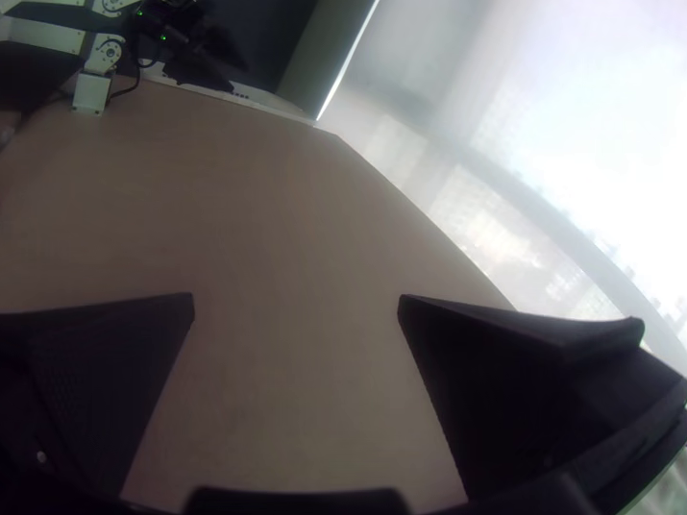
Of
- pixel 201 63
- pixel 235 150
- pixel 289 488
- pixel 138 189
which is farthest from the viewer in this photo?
pixel 235 150

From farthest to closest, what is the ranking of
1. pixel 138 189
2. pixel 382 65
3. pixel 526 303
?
pixel 382 65
pixel 526 303
pixel 138 189

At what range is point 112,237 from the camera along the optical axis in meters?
0.225

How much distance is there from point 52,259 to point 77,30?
374mm

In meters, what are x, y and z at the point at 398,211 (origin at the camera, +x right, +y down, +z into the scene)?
(0.107, -0.087, 0.633)

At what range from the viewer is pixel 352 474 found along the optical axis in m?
0.180

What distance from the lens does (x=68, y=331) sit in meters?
0.042

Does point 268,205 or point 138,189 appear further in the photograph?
point 268,205

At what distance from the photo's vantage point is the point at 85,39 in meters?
0.283

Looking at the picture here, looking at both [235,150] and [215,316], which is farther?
[235,150]

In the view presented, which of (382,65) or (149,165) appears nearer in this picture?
(149,165)

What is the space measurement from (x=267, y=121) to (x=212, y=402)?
710 mm

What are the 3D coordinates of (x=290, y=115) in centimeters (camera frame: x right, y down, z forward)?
(-14.4, -40.1, 86.8)

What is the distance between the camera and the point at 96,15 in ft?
0.882

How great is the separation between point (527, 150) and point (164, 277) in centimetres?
76.4

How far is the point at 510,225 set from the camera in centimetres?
69.5

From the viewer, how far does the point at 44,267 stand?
0.163m

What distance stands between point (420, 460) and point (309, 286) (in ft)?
0.618

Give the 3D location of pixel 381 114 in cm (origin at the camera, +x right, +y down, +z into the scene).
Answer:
(13.9, -47.2, 103.1)

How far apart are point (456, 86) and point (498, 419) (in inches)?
37.33

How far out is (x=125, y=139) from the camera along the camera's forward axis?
1.153 feet

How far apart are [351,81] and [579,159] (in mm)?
918

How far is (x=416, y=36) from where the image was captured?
91.3cm
